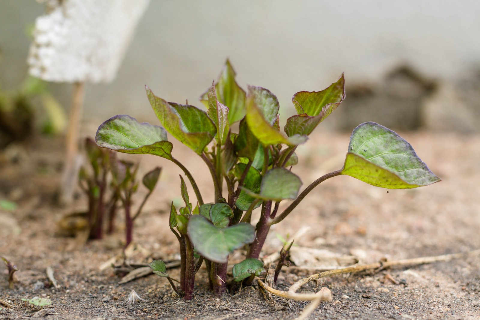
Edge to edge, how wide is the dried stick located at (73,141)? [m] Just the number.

0.008

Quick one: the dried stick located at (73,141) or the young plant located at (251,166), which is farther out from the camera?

dried stick

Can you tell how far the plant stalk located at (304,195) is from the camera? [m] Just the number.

0.271

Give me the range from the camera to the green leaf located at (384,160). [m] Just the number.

0.267

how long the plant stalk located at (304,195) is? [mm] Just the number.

41

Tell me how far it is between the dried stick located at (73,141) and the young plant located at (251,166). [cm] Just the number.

23.5

